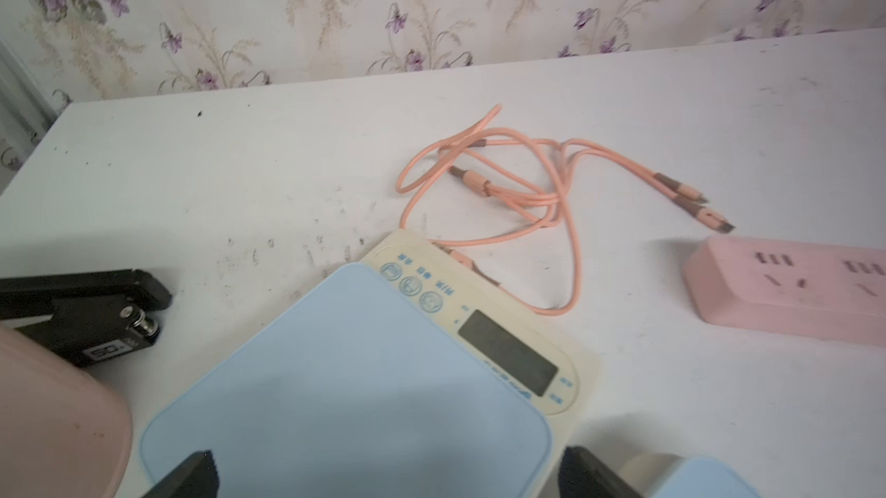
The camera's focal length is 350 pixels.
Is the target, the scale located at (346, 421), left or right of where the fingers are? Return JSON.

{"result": "left"}

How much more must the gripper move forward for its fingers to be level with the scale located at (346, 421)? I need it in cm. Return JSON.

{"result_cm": 3.9}

